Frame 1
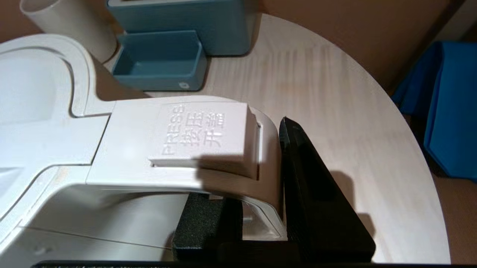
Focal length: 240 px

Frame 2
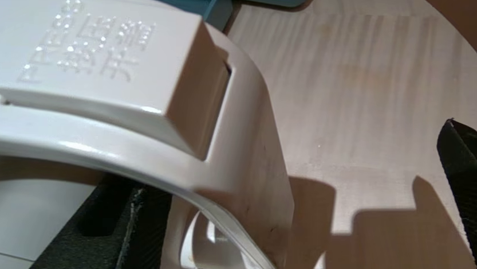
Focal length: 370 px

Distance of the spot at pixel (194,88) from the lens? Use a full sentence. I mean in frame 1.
The camera sees the spot at pixel (194,88) at a depth of 12.1 inches.

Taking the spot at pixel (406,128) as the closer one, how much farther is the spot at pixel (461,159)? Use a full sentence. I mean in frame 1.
The spot at pixel (461,159) is farther from the camera than the spot at pixel (406,128) by 7.4 inches.

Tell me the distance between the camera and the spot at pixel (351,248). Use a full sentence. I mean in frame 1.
As far as I can tell, the spot at pixel (351,248) is 2.5 inches from the camera.

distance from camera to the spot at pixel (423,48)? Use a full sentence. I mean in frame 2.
The distance between the lens and the spot at pixel (423,48) is 10.2 inches.

